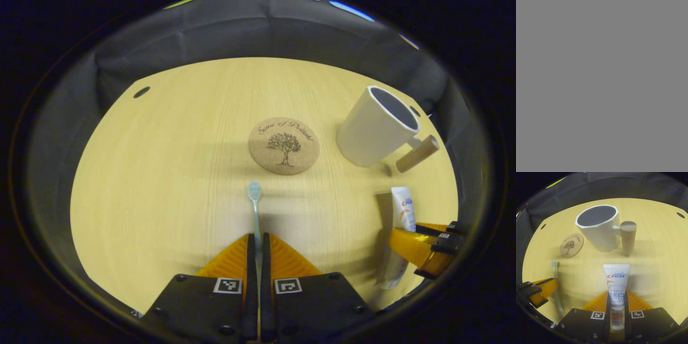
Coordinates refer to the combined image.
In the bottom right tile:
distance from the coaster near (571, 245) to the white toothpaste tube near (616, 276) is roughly 182 mm
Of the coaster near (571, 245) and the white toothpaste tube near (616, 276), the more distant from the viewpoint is the coaster.
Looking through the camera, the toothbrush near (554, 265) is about 213 mm away.
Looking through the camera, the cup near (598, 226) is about 109 mm away.
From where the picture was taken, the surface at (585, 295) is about 168 mm away.
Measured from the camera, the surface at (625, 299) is 102 mm away.
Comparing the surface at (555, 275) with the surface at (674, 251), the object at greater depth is the surface at (555, 275).
